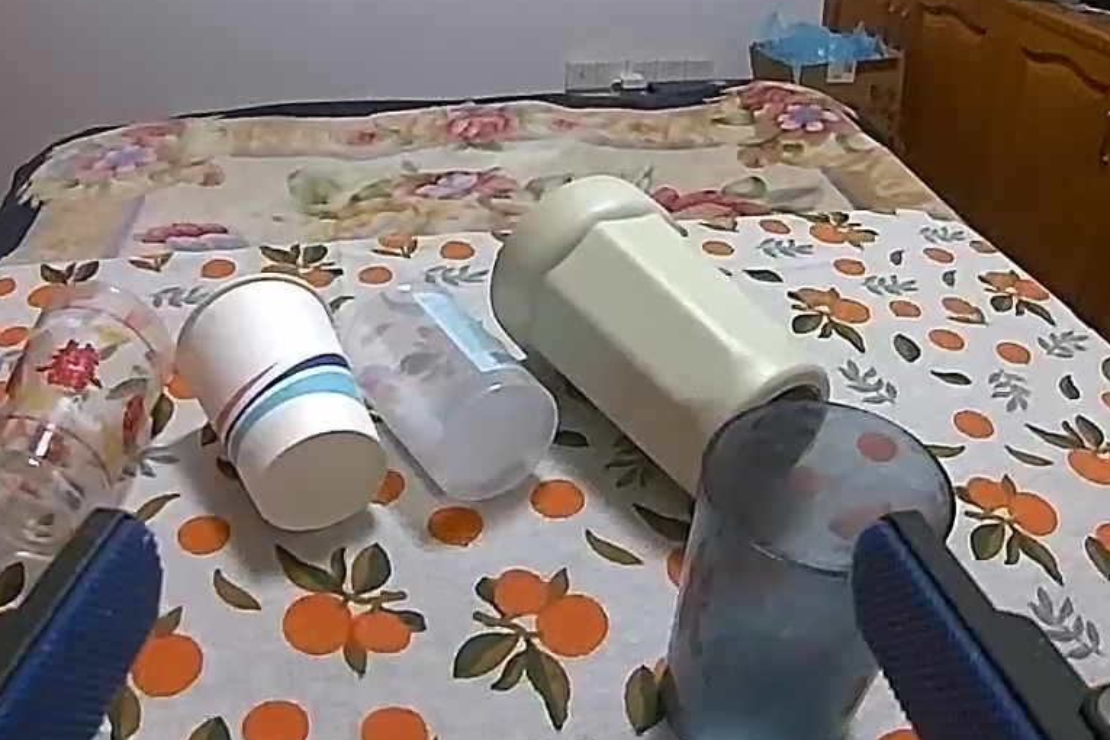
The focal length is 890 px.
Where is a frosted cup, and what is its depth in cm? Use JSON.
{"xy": [450, 389], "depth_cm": 32.6}
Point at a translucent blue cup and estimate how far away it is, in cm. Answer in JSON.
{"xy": [785, 607], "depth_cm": 19.3}
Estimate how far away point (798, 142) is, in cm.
141.5
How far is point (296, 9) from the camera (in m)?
2.18
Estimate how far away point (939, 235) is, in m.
0.56
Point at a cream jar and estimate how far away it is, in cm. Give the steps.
Position in the image: (647, 338)
Endpoints: (589, 399), (710, 262)
Apparent size = √((710 − 589)² + (399 − 262)²) = 183 px
Physical size ≈ 7.3 cm
Depth = focal length × physical size ÷ apparent size = 890 × 7.3 ÷ 183 = 35.5 cm
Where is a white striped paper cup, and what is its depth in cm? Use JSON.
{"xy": [283, 411], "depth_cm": 30.4}
